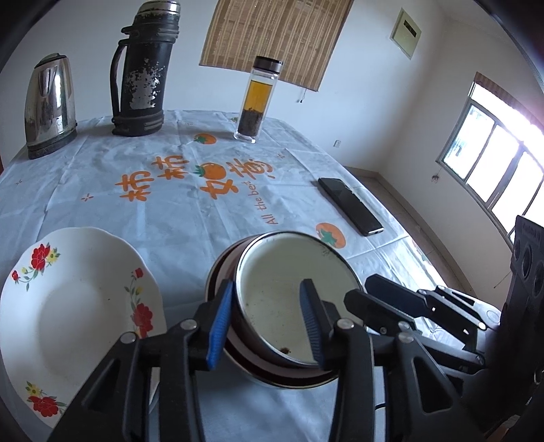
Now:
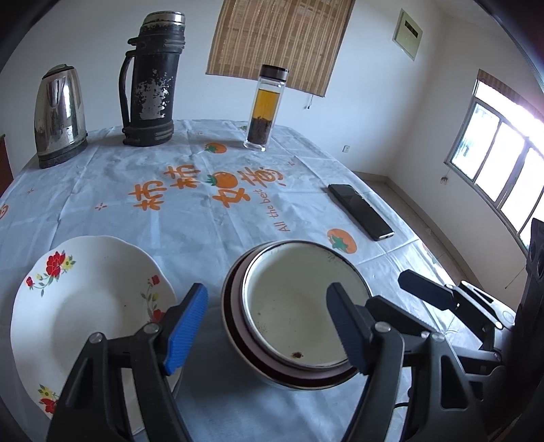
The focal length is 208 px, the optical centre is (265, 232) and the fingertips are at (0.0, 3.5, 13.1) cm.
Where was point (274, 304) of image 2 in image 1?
[263, 296]
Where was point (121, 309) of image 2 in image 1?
[104, 303]
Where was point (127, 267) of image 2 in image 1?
[111, 260]
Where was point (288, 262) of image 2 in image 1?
[281, 254]
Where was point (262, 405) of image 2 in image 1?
[249, 402]
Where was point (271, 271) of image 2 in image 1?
[263, 262]
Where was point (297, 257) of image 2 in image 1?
[290, 248]
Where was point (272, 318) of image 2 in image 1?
[260, 310]
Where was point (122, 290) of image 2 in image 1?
[106, 284]
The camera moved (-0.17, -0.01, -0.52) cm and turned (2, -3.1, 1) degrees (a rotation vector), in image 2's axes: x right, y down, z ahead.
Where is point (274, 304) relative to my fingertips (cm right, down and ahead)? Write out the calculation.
Same point in image 1: (263, 296)
Lens distortion: small
Corrected for the turn = (263, 296) rotated by (-2, 3.1, -1) degrees = (275, 304)
Parallax in x = 275 − 274 = 1 px, too small to triangulate
Depth ≈ 17.6 cm
Right of the camera ≈ 0.8 cm
Down from the camera ≈ 6.4 cm
Offset = (right, down, depth) − fingertips = (0.8, 6.4, 17.6) − (0.0, 3.5, 13.1) = (0.8, 2.9, 4.5) cm
Is that point where the fingertips would close? no
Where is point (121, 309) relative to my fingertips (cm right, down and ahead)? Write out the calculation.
Same point in image 1: (104, 303)
Lens distortion: too large to triangulate
Depth ≈ 13.9 cm
Right of the camera ≈ -12.5 cm
Down from the camera ≈ 6.7 cm
Offset = (right, down, depth) − fingertips = (-12.5, 6.7, 13.9) − (0.0, 3.5, 13.1) = (-12.5, 3.2, 0.8) cm
Is that point where the fingertips would close? no
